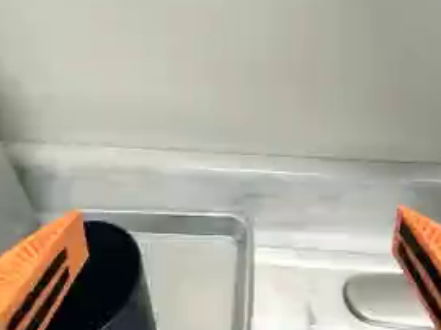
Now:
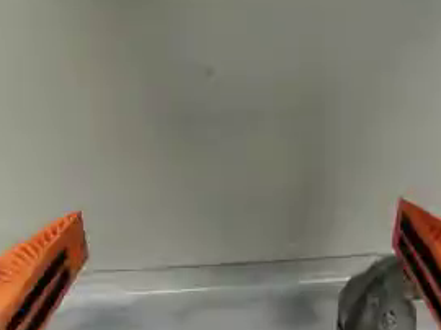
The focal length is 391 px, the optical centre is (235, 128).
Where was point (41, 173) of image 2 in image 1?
[253, 58]
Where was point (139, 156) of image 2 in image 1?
[336, 48]
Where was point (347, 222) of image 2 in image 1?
out of view
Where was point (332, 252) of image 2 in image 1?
out of view
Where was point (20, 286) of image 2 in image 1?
on the gripper
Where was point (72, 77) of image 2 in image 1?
out of view
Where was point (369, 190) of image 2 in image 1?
out of view
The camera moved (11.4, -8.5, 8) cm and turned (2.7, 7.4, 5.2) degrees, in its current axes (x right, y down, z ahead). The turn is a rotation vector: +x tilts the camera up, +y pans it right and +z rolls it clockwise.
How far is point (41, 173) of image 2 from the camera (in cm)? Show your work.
In image 1: (253, 58)
Lens distortion: small
Without the rotation = (253, 58) rotated by (-2.7, -7.4, -5.2) degrees = (197, 78)
Parallax in x = 197 - 41 = 156 px
Pixels from centre = 197 - 235 = -38 px
Depth = (focal length * move right - pixels from centre * move ahead) / parallax = (391 * 11.4 - (-38) * 8) / 156 = (4457.4 - (-304)) / 156 = 4761.4 / 156 = 30.5 cm
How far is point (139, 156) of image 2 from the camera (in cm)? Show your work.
In image 1: (336, 48)
Lens distortion: small
Without the rotation = (336, 48) rotated by (-2.7, -7.4, -5.2) degrees = (276, 62)
Parallax in x = 276 - 139 = 137 px
Pixels from centre = 276 - 235 = 41 px
Depth = (focal length * move right - pixels from centre * move ahead) / parallax = (391 * 11.4 - 41 * 8) / 137 = (4457.4 - 328) / 137 = 4129.4 / 137 = 30.1 cm
